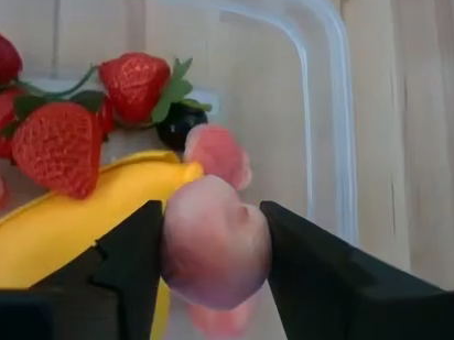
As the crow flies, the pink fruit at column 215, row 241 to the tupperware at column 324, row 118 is 0.140 metres.
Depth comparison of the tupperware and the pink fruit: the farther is the tupperware.
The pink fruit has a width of 0.027 metres.
